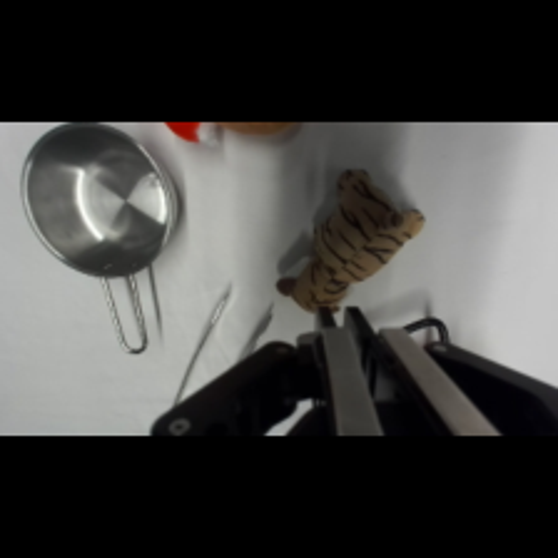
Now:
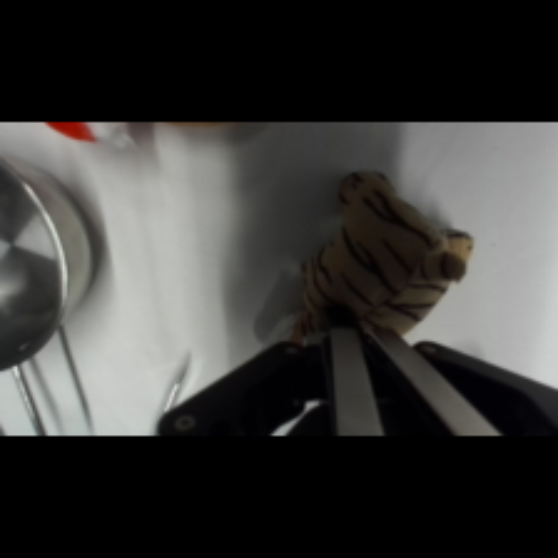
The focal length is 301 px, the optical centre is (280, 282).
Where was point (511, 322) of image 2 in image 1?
[452, 280]
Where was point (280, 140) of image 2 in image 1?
[304, 145]
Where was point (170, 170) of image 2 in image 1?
[232, 160]
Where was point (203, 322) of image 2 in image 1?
[243, 263]
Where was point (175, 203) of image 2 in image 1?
[233, 181]
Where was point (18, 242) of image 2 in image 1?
[129, 200]
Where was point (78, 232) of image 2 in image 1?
[173, 196]
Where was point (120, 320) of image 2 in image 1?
[189, 257]
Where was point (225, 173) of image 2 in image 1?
[267, 164]
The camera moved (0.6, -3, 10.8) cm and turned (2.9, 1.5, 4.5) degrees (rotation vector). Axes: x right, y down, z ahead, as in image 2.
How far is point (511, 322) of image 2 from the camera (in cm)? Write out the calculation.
In image 1: (452, 280)
Lens distortion: small
Corrected for the turn = (452, 280) rotated by (-2.9, -1.5, -4.5) degrees = (442, 282)
Disparity in x = 442 - 511 = -69 px
Pixels from centre = 442 - 280 = 162 px
Depth = (focal length * move right - pixels from centre * move ahead) / disparity = (301 * 0.6 - 162 * 10.8) / (-69) = (180.6 - 1749.6) / (-69) = -1569 / (-69) = 22.7 cm
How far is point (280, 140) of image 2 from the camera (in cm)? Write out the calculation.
In image 1: (304, 145)
Lens distortion: small
Corrected for the turn = (304, 145) rotated by (-2.9, -1.5, -4.5) degrees = (286, 162)
Disparity in y = 162 - 140 = 22 px
Pixels from centre = 162 - 282 = -120 px
Depth = (focal length * move down - pixels from centre * move ahead) / disparity = (301 * (-3) - (-120) * 10.8) / 22 = (-903 - (-1296)) / 22 = 393 / 22 = 17.9 cm
